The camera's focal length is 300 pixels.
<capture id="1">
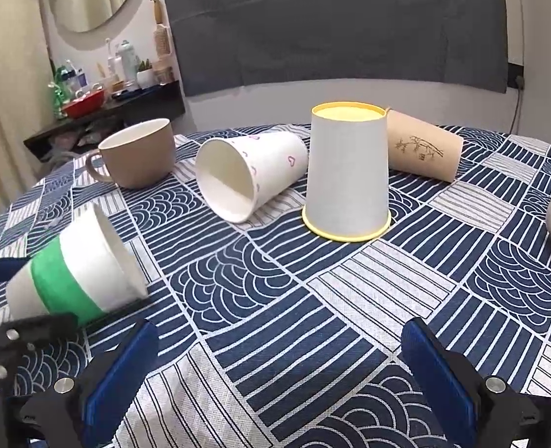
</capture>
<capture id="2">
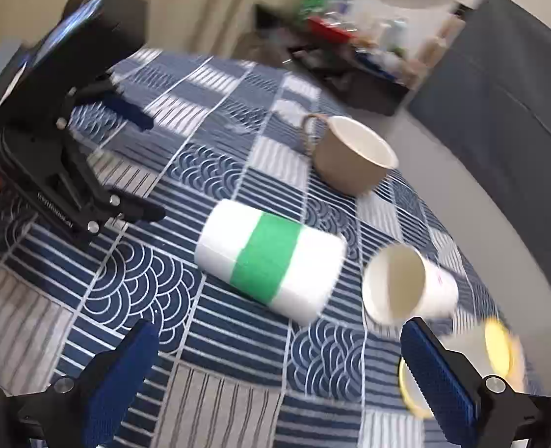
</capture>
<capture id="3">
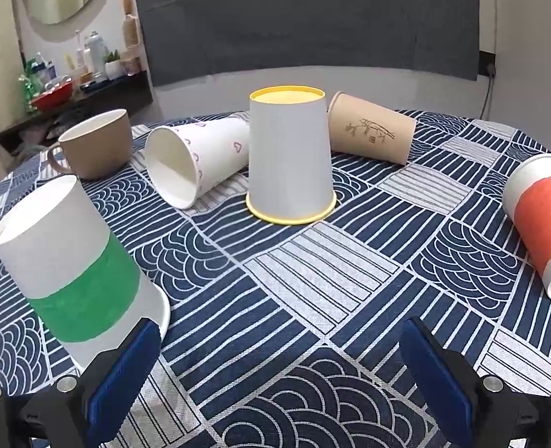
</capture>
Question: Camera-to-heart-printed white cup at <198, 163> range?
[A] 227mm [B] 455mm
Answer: A

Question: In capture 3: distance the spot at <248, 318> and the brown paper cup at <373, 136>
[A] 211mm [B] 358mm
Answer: A

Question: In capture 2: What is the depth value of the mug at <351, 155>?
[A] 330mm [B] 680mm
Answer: A

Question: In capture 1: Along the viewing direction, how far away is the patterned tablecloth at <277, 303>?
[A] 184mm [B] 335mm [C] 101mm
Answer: A

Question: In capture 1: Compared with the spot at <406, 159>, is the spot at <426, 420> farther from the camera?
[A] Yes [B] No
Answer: B

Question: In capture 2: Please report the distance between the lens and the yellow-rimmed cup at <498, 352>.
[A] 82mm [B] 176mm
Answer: B

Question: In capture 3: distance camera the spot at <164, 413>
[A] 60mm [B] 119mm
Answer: B

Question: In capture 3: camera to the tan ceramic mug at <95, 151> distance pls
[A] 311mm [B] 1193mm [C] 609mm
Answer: A

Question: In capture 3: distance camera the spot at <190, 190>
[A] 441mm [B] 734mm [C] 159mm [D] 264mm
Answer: D

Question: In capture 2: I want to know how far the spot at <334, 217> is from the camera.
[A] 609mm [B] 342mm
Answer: B

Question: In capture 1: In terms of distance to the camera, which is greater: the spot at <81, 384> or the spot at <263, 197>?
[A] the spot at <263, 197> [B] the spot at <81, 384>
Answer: A

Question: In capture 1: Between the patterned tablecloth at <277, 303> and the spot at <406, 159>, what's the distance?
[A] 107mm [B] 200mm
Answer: B

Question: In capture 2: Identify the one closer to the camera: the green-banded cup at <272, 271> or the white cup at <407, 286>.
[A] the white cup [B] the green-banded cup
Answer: B

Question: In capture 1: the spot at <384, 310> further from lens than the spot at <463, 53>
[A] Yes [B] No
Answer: B

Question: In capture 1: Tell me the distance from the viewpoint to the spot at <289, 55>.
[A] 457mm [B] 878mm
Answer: B

